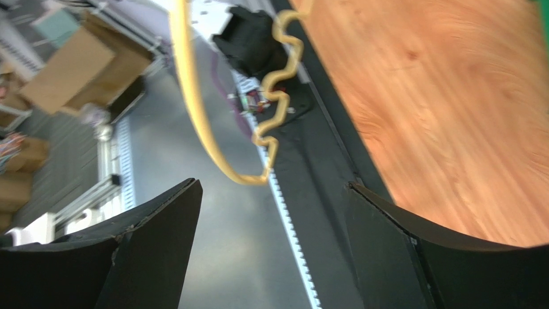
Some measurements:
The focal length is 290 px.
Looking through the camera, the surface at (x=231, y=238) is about 19.1 inches away.
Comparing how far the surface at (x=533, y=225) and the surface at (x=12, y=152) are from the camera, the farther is the surface at (x=12, y=152).
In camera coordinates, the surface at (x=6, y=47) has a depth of 25.6 inches.
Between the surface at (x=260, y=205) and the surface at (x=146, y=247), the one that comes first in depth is the surface at (x=146, y=247).
